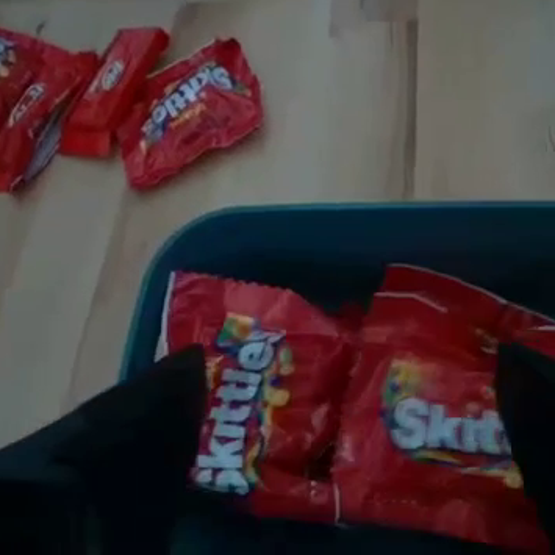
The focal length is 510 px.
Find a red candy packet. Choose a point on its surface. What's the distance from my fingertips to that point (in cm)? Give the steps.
Where the fingertips would meet: at (341, 364), depth ≈ 10.9 cm
Red candy packet: at (197, 114), depth ≈ 24.3 cm
Ahead = object depth - fingertip depth = 24.3 - 10.9 = 13.4 cm
Right of the fingertips ≈ -5.6 cm
Down from the fingertips ≈ -9.7 cm
Straight-line distance = sqrt(ahead^2 + right^2 + down^2) = sqrt(13.4^2 + (-5.6)^2 + (-9.7)^2) = 17.5 cm
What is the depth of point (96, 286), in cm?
22.8
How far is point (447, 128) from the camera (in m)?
0.229
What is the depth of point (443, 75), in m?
0.242
